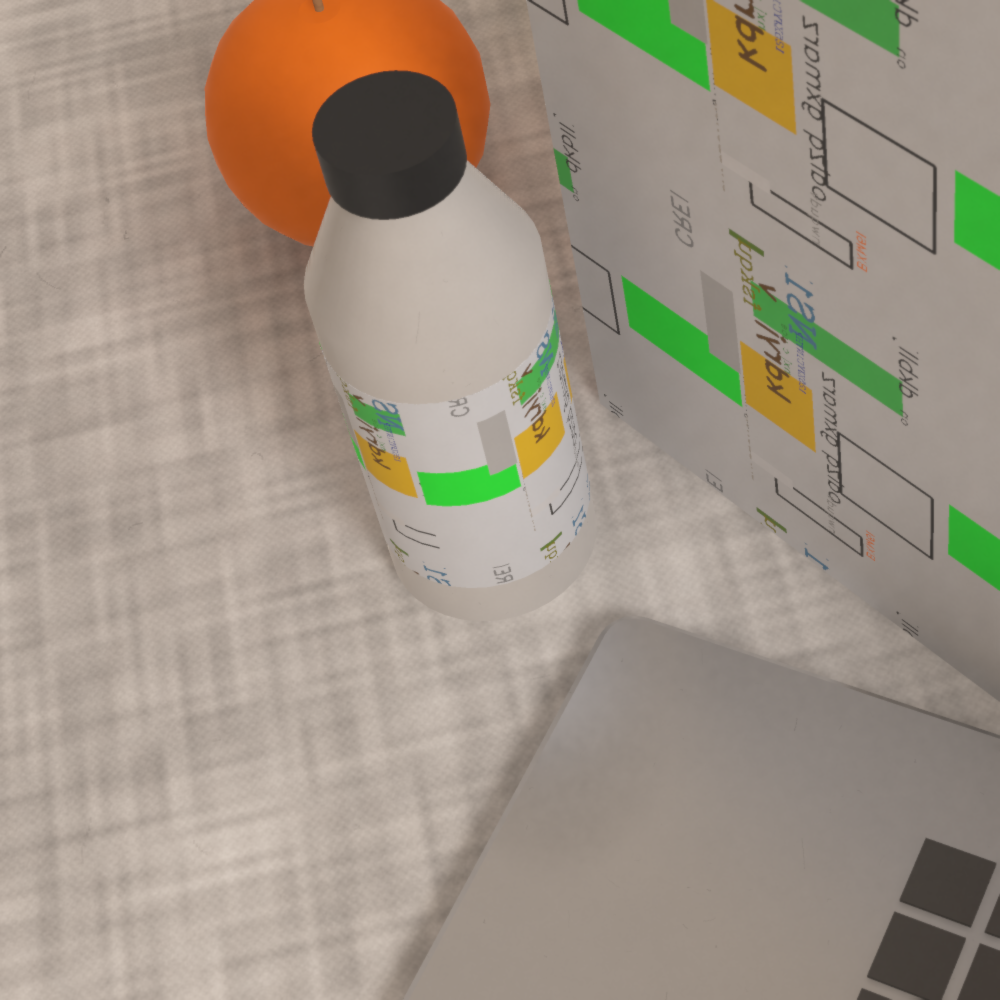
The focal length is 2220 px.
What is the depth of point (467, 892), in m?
0.49
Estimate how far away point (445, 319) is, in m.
0.47
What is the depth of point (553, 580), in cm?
54.7
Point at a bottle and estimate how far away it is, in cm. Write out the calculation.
Location: (446, 356)
Edges: (332, 380), (554, 310)
Span in pixels = √((554 - 332)² + (380 - 310)²) = 233 px
Physical span ≈ 5.2 cm
Distance = focal length × physical span / span in pixels = 2220 × 5.2 / 233 = 49.5 cm
